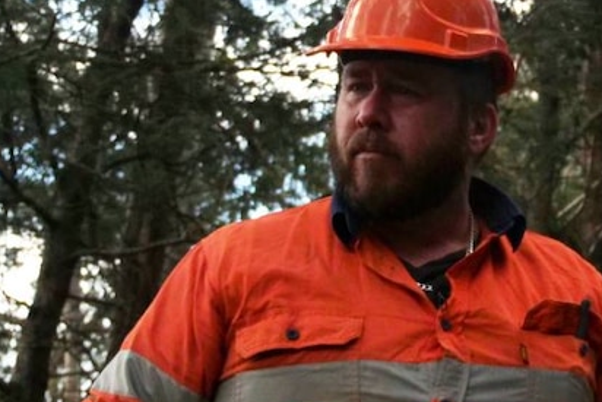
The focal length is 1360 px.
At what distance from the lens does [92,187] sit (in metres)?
8.32

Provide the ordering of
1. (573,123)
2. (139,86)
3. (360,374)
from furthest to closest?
1. (573,123)
2. (139,86)
3. (360,374)

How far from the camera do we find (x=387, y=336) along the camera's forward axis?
223cm

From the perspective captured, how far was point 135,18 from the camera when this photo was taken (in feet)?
27.3

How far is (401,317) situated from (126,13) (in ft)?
20.3

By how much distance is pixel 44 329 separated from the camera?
8649mm

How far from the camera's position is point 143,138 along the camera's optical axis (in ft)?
26.0

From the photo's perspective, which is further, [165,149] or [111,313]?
[111,313]

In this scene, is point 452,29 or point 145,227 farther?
point 145,227

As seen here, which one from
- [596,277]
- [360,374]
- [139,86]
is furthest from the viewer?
[139,86]

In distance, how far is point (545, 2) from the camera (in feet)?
29.1

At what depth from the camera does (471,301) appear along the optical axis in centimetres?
232

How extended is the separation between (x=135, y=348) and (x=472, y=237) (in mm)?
720

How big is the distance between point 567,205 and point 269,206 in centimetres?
349

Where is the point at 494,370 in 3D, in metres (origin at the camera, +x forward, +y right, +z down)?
(2.23, 0.32, 0.28)

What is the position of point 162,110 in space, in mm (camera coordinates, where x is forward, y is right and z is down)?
(7919, -790, -519)

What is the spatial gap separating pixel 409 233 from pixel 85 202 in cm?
600

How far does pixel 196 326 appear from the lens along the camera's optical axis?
7.36 ft

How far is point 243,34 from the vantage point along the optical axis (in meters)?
8.29

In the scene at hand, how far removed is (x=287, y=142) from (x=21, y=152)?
156 centimetres

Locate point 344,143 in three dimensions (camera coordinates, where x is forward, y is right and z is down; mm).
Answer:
(2494, 79, -104)

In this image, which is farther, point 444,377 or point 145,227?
point 145,227

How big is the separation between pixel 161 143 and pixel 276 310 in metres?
5.72
